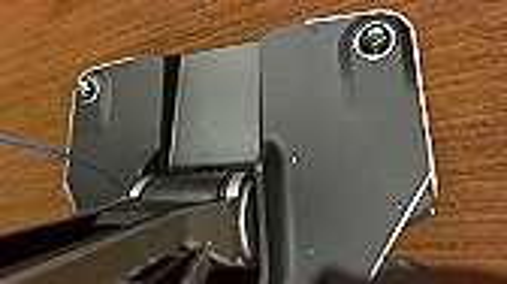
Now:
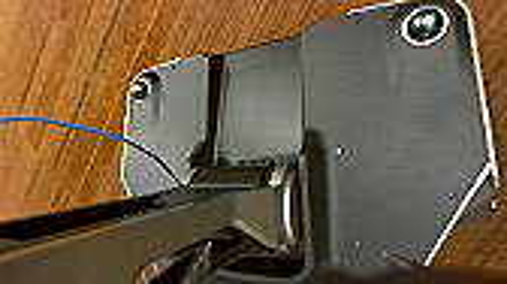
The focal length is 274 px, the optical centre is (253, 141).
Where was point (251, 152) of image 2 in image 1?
[208, 159]
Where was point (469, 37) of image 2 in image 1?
[412, 54]
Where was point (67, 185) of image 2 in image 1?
[4, 190]
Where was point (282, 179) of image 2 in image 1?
[239, 190]
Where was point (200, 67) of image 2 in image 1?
[154, 68]
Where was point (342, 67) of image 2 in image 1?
[299, 77]
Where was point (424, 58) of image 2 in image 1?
[374, 73]
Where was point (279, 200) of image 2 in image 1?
[235, 213]
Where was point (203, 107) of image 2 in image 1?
[157, 111]
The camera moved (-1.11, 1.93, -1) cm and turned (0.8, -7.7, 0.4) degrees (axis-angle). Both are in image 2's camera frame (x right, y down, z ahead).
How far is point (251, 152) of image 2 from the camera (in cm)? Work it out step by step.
In image 1: (208, 159)
Lens distortion: small
With the camera's turn undone = (208, 159) rotated by (-0.8, 7.7, -0.4) degrees = (245, 163)
Parallax in y = 163 - 152 = 11 px
Pixels from centre = 163 - 141 = 22 px
Depth = (focal length * move down - pixels from centre * move ahead) / parallax = (274 * 1.93 - 22 * (-1)) / 11 = (528.82 - (-22)) / 11 = 550.82 / 11 = 50.1 cm
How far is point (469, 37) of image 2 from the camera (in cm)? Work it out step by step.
In image 1: (412, 54)
Lens distortion: small
With the camera's turn undone = (412, 54) rotated by (-0.8, 7.7, -0.4) degrees = (464, 49)
Parallax in y = 49 - 37 = 12 px
Pixels from centre = 49 - 141 = -92 px
Depth = (focal length * move down - pixels from centre * move ahead) / parallax = (274 * 1.93 - (-92) * (-1)) / 12 = (528.82 - 92) / 12 = 436.82 / 12 = 36.4 cm
